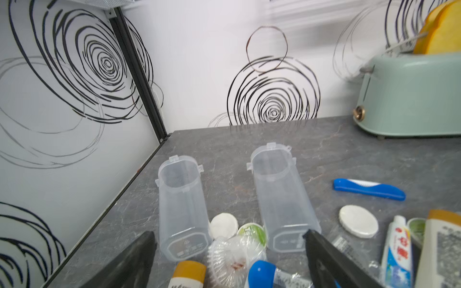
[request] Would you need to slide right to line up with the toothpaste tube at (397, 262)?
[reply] yep
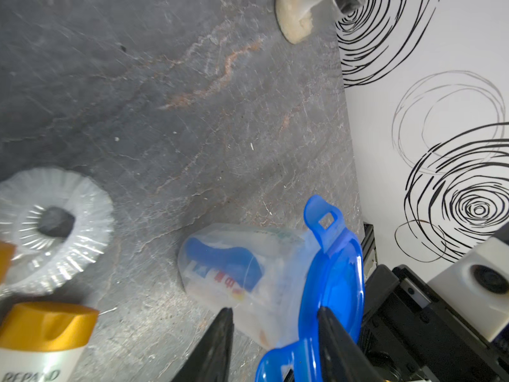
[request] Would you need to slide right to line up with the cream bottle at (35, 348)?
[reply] nope
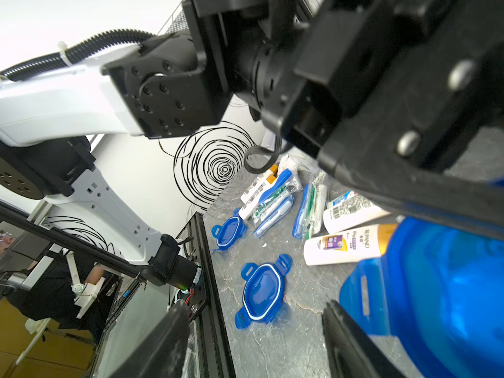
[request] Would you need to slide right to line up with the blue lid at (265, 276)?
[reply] yep
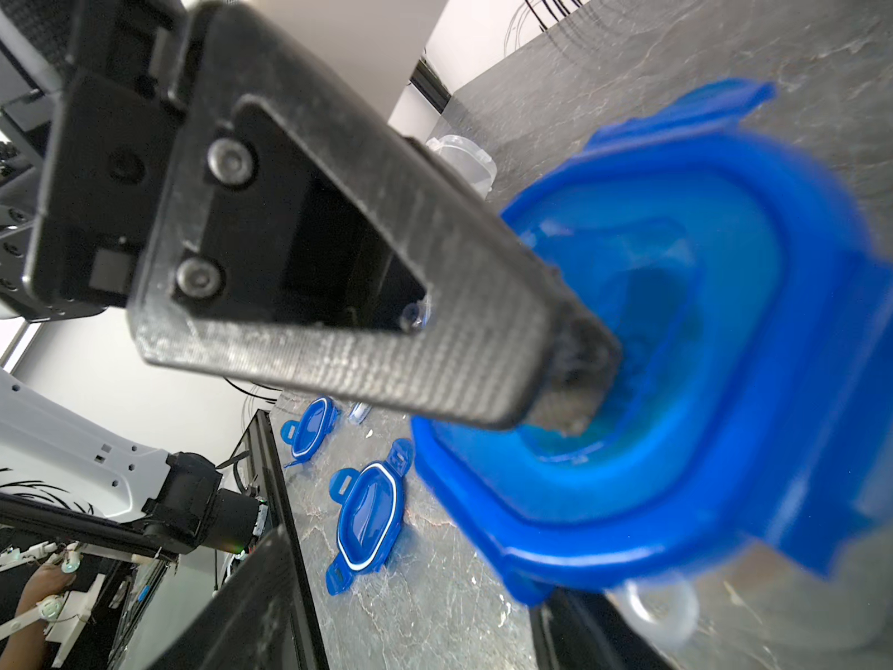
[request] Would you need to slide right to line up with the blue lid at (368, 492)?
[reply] nope
